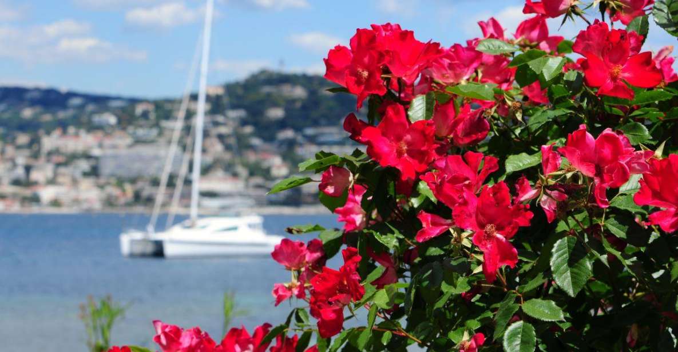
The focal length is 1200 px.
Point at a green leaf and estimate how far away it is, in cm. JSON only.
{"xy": [570, 265], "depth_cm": 91.8}
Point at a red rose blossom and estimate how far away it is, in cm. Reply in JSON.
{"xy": [492, 224], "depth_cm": 92.4}
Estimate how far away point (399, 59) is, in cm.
104.0
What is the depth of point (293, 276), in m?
1.20
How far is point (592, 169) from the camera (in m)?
0.93
